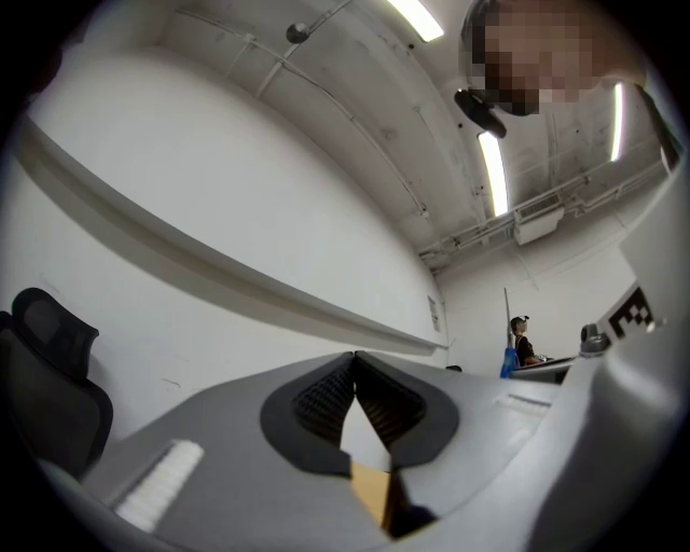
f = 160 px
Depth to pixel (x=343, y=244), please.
approx. 114.5 centimetres
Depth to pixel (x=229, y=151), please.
approx. 66.1 centimetres
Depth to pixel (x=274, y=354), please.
approx. 68.9 centimetres
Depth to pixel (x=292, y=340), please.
approx. 78.8 centimetres
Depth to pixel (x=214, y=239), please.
approx. 51.0 centimetres
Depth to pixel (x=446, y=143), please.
approx. 146.3 centimetres
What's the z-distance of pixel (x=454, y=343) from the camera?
approx. 243.8 centimetres
